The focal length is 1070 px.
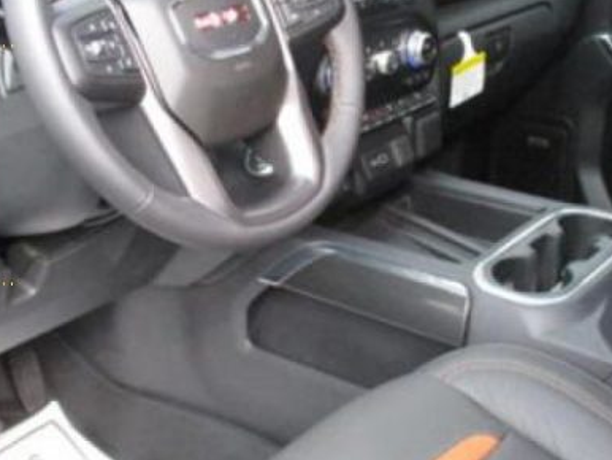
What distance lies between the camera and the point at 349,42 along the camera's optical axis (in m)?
1.14

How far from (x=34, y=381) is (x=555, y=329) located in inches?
32.2

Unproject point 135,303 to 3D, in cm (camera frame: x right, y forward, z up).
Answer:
(-25, 159, -11)

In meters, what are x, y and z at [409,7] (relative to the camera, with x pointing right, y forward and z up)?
(0.15, 1.59, 0.33)

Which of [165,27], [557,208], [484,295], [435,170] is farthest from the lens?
[435,170]

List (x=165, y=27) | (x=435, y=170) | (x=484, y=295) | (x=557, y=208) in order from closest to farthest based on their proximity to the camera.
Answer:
(x=165, y=27)
(x=484, y=295)
(x=557, y=208)
(x=435, y=170)

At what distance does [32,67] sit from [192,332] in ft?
2.40

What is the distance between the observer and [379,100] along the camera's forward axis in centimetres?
159

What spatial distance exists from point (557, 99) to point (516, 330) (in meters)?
1.04

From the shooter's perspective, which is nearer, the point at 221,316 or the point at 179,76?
the point at 179,76

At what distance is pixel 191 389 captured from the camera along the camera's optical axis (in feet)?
5.17

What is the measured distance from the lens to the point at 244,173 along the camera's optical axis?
112 cm

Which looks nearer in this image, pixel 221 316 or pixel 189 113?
pixel 189 113

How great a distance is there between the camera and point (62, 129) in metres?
0.87

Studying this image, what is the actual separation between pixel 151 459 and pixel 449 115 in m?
0.76

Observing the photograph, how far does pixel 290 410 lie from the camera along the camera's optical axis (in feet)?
4.86

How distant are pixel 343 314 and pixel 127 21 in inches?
23.3

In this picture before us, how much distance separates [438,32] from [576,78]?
61 cm

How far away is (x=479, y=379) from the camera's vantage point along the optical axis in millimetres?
1082

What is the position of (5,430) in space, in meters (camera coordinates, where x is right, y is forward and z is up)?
(-0.43, 1.55, -0.29)

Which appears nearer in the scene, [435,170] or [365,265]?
[365,265]

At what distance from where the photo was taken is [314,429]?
1040mm

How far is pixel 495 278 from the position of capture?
1378 mm
